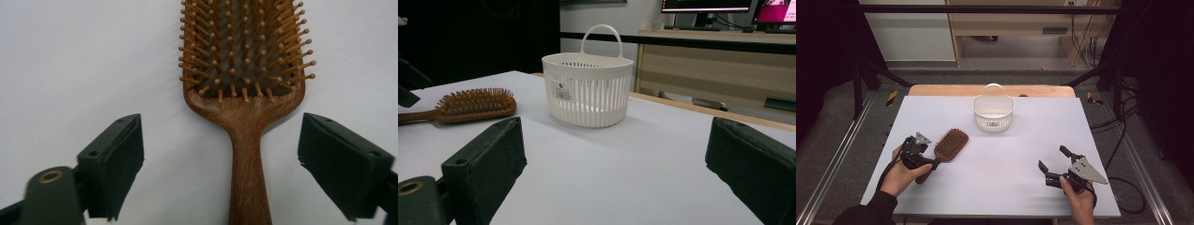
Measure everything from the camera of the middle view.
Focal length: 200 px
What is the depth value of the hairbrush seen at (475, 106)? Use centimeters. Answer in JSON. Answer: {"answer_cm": 33.3}
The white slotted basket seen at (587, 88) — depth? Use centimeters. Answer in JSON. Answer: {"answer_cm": 29.9}
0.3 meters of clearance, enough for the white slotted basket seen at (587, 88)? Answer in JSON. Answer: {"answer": true}
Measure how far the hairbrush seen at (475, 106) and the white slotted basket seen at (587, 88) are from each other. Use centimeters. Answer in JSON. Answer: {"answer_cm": 19.1}
